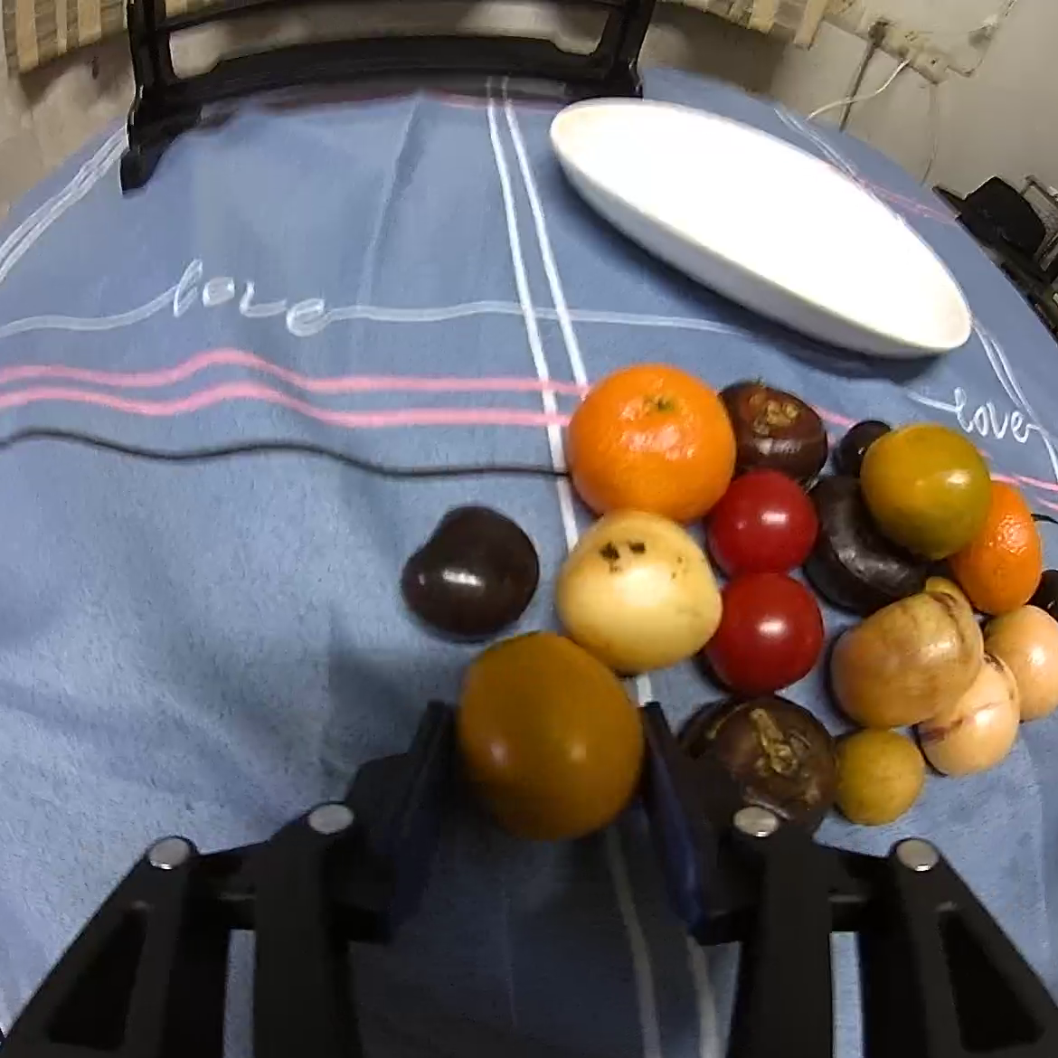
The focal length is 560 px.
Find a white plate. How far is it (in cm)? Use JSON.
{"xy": [756, 218], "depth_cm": 26.3}
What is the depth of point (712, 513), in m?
0.149
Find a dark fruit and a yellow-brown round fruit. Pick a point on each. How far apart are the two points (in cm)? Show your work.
Dark fruit: pixel (469, 581), depth ≈ 12.1 cm
Yellow-brown round fruit: pixel (550, 732), depth ≈ 9.7 cm
Difference in the image plane ≈ 3.2 cm
Depth difference = 12.1 − 9.7 = 2.4 cm
Total distance = √(difference in the image plane² + depth difference²) = √(3.2² + 2.4²) = 4.0 cm
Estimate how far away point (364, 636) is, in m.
0.128
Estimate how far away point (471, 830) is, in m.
0.112
